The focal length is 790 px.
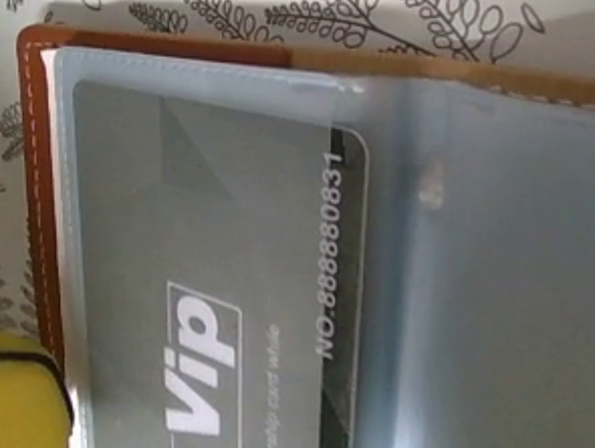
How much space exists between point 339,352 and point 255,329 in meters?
0.01

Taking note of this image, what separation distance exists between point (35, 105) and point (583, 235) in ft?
0.32

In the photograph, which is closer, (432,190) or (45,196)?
(432,190)

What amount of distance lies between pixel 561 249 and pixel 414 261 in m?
0.02

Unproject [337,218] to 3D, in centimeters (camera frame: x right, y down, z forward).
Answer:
(0.5, -0.1, 9.5)

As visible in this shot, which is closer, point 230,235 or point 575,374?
point 575,374

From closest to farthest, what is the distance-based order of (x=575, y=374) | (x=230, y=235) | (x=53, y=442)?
(x=575, y=374) < (x=230, y=235) < (x=53, y=442)

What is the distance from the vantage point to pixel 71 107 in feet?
0.41

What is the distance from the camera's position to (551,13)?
0.09 meters

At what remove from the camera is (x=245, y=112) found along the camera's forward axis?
100mm

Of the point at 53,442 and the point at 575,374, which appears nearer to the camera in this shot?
the point at 575,374

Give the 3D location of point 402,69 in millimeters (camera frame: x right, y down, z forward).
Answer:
(13, -19, 95)

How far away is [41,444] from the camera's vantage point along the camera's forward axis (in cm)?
12.7

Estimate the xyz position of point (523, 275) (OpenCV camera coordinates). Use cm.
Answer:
(2.5, 0.6, 8.6)

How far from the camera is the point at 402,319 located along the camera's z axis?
9.9 cm

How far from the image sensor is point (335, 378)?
0.336ft

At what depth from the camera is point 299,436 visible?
0.357ft

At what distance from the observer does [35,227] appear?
0.15m

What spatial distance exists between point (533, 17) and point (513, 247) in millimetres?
26

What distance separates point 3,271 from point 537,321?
0.12 metres

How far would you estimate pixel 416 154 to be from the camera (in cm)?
9.2

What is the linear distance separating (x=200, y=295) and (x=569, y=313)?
0.05 meters

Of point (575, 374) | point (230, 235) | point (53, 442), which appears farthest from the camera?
point (53, 442)
